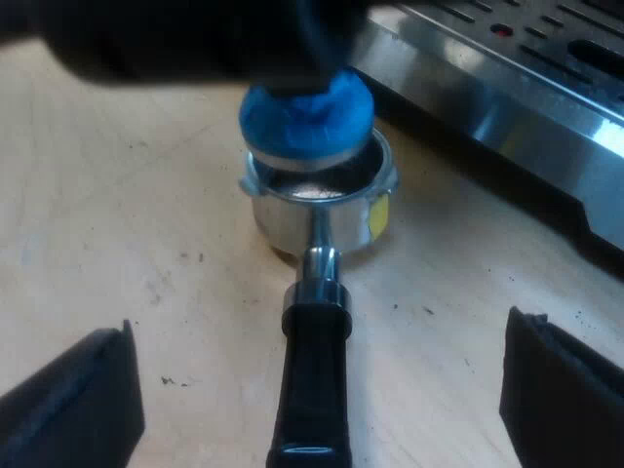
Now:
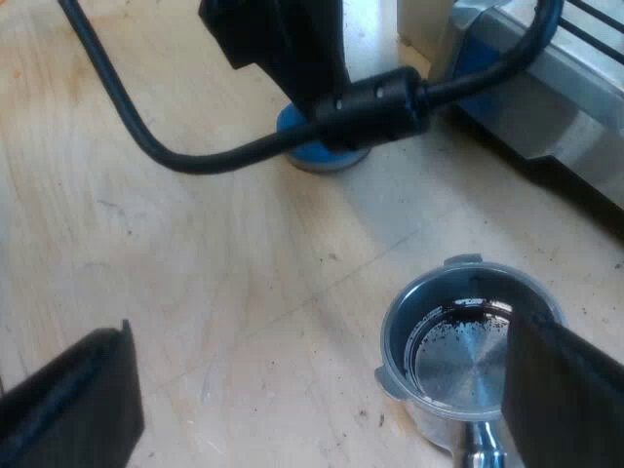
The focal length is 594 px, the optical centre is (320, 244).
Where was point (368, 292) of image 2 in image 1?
[178, 168]
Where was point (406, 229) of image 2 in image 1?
[207, 120]
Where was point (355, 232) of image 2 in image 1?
[161, 125]
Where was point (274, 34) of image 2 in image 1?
moved
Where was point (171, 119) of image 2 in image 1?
out of view
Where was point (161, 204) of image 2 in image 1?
out of view
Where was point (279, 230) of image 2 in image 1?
[86, 127]
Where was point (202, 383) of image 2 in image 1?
[20, 252]
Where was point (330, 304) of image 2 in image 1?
[143, 180]
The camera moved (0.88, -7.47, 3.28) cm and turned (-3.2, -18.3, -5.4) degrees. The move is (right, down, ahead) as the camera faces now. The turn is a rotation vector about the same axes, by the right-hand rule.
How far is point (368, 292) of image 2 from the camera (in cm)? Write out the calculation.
In image 1: (178, 168)
Lens distortion: small
Corrected for the turn = (178, 168) rotated by (3.2, 18.3, 5.4) degrees = (379, 132)
Shift in y = 132 - 292 = -160 px
Pixels from centre = 132 - 244 = -112 px
Depth = (focal length * move down - pixels from centre * move ahead) / shift = (594 * (-7.47) - (-112) * 3.28) / (-160) = (-4437.18 - (-367.36)) / (-160) = -4069.82 / (-160) = 25.4 cm
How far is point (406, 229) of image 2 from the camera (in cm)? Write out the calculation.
In image 1: (207, 120)
Lens distortion: small
Corrected for the turn = (207, 120) rotated by (3.2, 18.3, 5.4) degrees = (412, 84)
Shift in y = 84 - 229 = -145 px
Pixels from centre = 84 - 244 = -160 px
Depth = (focal length * move down - pixels from centre * move ahead) / shift = (594 * (-7.47) - (-160) * 3.28) / (-145) = (-4437.18 - (-524.8)) / (-145) = -3912.38 / (-145) = 27.0 cm
